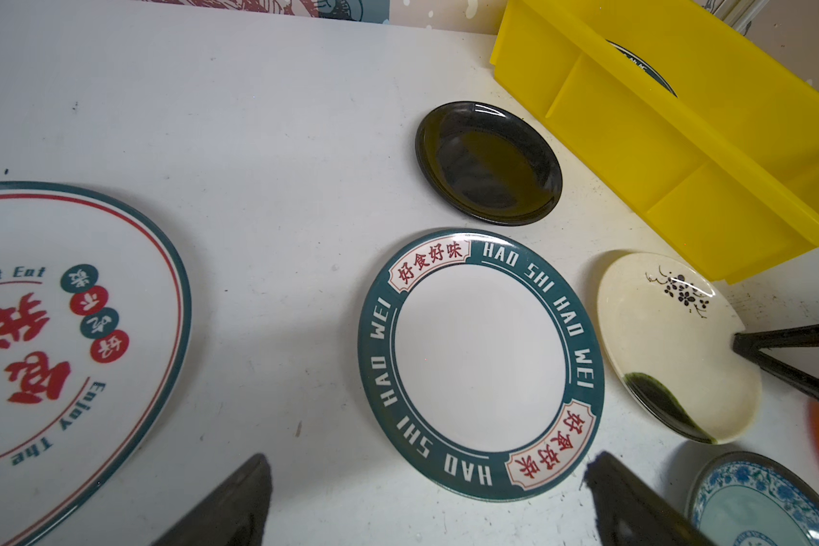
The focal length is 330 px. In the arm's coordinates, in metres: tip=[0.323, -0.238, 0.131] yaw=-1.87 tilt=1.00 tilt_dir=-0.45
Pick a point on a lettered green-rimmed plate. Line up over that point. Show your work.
Lettered green-rimmed plate: pixel (477, 346)
Going straight down, the gripper lands at: (378, 477)
Offset right in the picture ~ 0.069 m
Offset up in the picture ~ 0.081 m
Picture right, in the arm's axes = (cos(yaw), sin(yaw)) = (cos(-1.87), sin(-1.87)) = (-0.295, -0.956)
Picture up, in the arm's axes = (-sin(yaw), cos(yaw)) = (0.956, -0.295)
Move = offset right * picture right + offset up * picture up = 0.069 * (-0.295, -0.956) + 0.081 * (0.956, -0.295) = (0.057, -0.090) m
Target = tip + move = (0.323, -0.238) + (0.057, -0.090) = (0.380, -0.328) m
Length of the move = sqrt(0.057**2 + (-0.090)**2) = 0.107 m
Lined up already (within 0.02 m)? 0.107 >= 0.02, so no
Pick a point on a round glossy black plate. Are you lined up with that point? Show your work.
Round glossy black plate: pixel (487, 161)
Going straight down, the gripper lands at: (378, 477)
Offset right in the picture ~ 0.090 m
Offset up in the picture ~ 0.260 m
Picture right, in the arm's axes = (cos(yaw), sin(yaw)) = (cos(-1.87), sin(-1.87)) = (-0.295, -0.956)
Picture up, in the arm's axes = (-sin(yaw), cos(yaw)) = (0.956, -0.295)
Move = offset right * picture right + offset up * picture up = 0.090 * (-0.295, -0.956) + 0.260 * (0.956, -0.295) = (0.222, -0.163) m
Target = tip + move = (0.323, -0.238) + (0.222, -0.163) = (0.545, -0.401) m
Length of the move = sqrt(0.222**2 + (-0.163)**2) = 0.275 m
Lined up (within 0.02 m)? 0.275 >= 0.02, so no
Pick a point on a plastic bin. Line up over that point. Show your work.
Plastic bin: pixel (738, 161)
Going straight down, the gripper lands at: (378, 477)
Offset right in the picture ~ 0.271 m
Offset up in the picture ~ 0.210 m
Picture right, in the arm's axes = (cos(yaw), sin(yaw)) = (cos(-1.87), sin(-1.87)) = (-0.295, -0.956)
Picture up, in the arm's axes = (-sin(yaw), cos(yaw)) = (0.956, -0.295)
Move = offset right * picture right + offset up * picture up = 0.271 * (-0.295, -0.956) + 0.210 * (0.956, -0.295) = (0.121, -0.321) m
Target = tip + move = (0.323, -0.238) + (0.121, -0.321) = (0.444, -0.559) m
Length of the move = sqrt(0.121**2 + (-0.321)**2) = 0.343 m
Lined up already (within 0.02 m)? 0.343 >= 0.02, so no
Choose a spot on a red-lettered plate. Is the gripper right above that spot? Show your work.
Red-lettered plate: pixel (78, 288)
Going straight down, the gripper lands at: (378, 477)
Offset right in the picture ~ -0.189 m
Offset up in the picture ~ 0.096 m
Picture right, in the arm's axes = (cos(yaw), sin(yaw)) = (cos(-1.87), sin(-1.87)) = (-0.295, -0.956)
Picture up, in the arm's axes = (-sin(yaw), cos(yaw)) = (0.956, -0.295)
Move = offset right * picture right + offset up * picture up = -0.189 * (-0.295, -0.956) + 0.096 * (0.956, -0.295) = (0.148, 0.152) m
Target = tip + move = (0.323, -0.238) + (0.148, 0.152) = (0.471, -0.086) m
Length of the move = sqrt(0.148**2 + 0.152**2) = 0.212 m
Lined up (within 0.02 m)? 0.212 >= 0.02, so no
